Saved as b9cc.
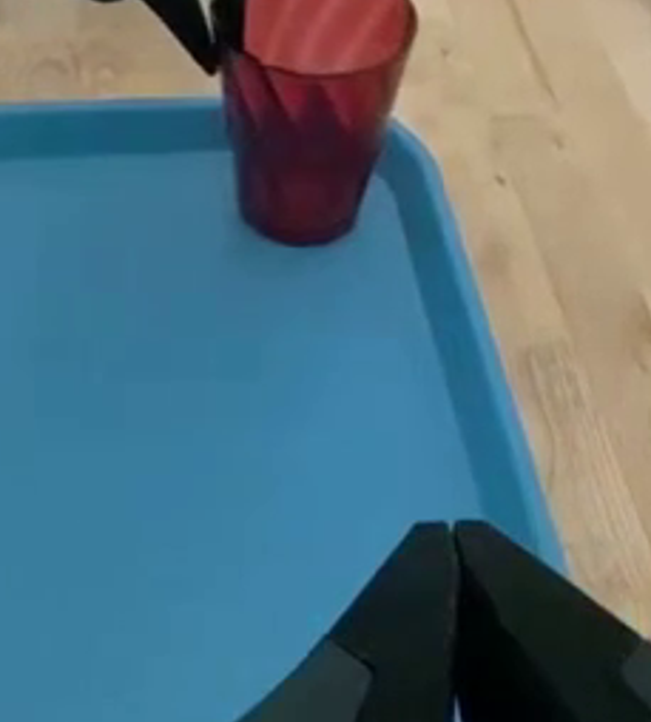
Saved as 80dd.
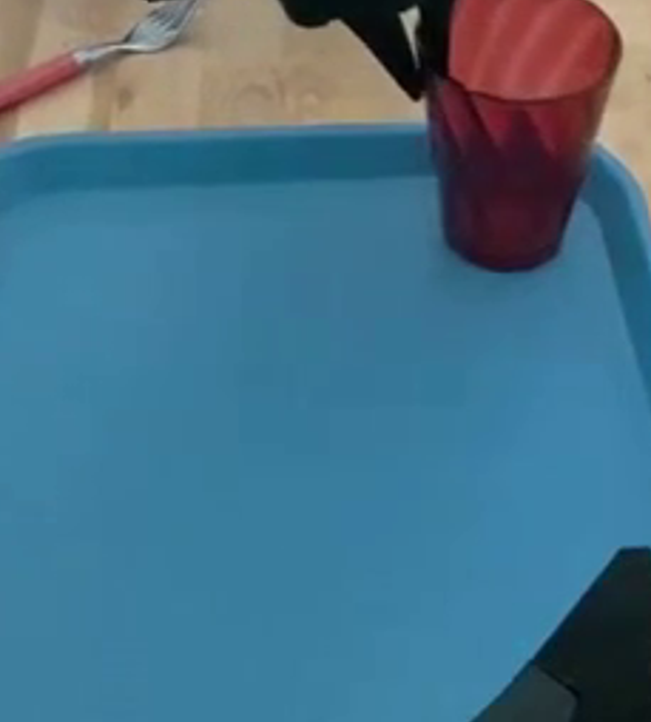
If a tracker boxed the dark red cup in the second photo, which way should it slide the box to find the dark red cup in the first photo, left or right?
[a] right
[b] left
b
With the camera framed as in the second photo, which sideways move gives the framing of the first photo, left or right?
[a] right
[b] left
a
